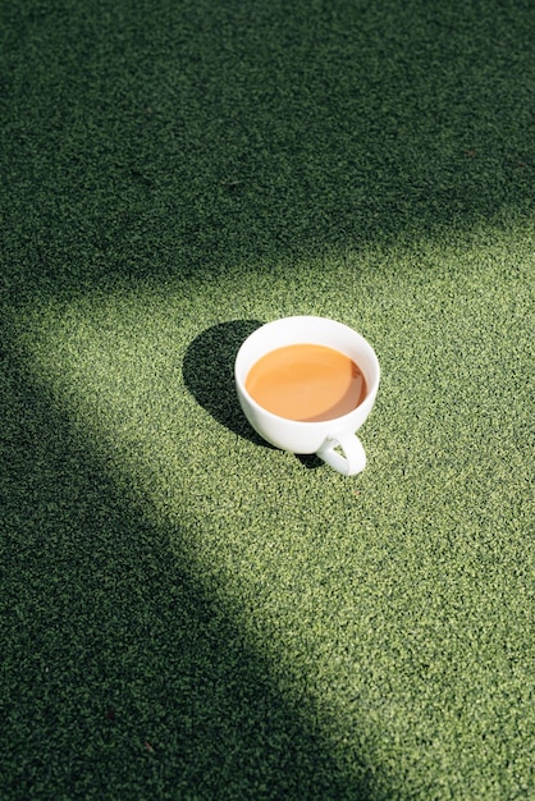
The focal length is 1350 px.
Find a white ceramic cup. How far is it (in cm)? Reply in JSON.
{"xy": [310, 431], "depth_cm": 91.0}
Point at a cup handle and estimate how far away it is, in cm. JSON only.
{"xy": [350, 454], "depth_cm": 91.5}
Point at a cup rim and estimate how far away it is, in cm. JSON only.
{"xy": [311, 421], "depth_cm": 92.9}
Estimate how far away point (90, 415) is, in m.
1.01
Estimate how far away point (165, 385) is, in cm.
103.1
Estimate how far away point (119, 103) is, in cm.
126.3
